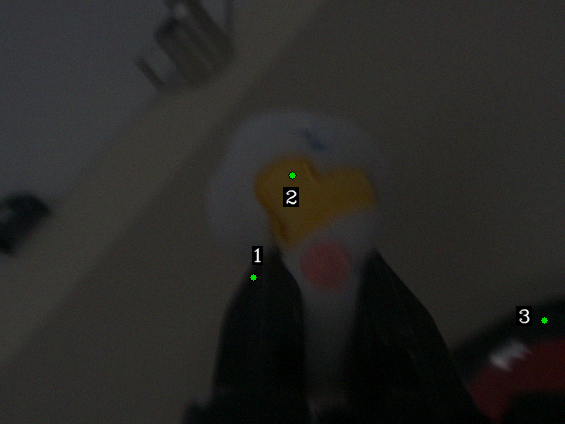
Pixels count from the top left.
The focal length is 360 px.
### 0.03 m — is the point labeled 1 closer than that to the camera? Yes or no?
No.

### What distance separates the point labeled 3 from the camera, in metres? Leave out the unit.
0.139

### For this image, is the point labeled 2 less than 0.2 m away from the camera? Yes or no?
Yes.

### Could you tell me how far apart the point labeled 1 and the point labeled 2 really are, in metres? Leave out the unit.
0.025

